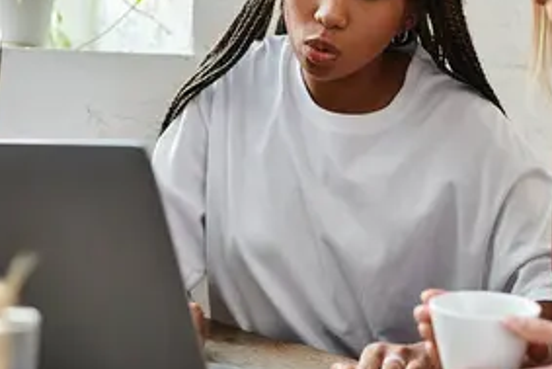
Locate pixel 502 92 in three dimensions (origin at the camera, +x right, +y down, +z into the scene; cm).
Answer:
(40, -16, 216)

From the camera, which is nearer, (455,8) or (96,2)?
(455,8)

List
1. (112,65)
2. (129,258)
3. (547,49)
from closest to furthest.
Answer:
1. (129,258)
2. (547,49)
3. (112,65)

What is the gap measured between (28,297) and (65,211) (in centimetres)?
12

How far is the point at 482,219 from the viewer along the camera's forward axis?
62.1 inches

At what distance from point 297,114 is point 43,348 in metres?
0.72

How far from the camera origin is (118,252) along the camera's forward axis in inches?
34.7

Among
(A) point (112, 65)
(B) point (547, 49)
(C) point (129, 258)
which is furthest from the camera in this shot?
(A) point (112, 65)

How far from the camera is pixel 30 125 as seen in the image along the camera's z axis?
1762 millimetres

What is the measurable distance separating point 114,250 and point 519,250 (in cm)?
78

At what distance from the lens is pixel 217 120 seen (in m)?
1.67

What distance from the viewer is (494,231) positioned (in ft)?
5.19

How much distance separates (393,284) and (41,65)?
1.94ft

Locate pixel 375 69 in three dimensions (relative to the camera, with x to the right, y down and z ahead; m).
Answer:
(0.14, -0.16, 1.70)

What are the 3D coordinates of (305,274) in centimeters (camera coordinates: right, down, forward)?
(4, 12, 162)

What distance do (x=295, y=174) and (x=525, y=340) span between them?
0.73m

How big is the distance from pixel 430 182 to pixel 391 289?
15 cm

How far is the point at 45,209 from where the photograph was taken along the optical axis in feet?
2.98

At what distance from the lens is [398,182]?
5.29 feet

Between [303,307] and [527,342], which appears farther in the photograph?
[303,307]

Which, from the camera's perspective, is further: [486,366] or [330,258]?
[330,258]

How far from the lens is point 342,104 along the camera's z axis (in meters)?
1.67

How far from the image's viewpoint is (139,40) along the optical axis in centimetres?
201
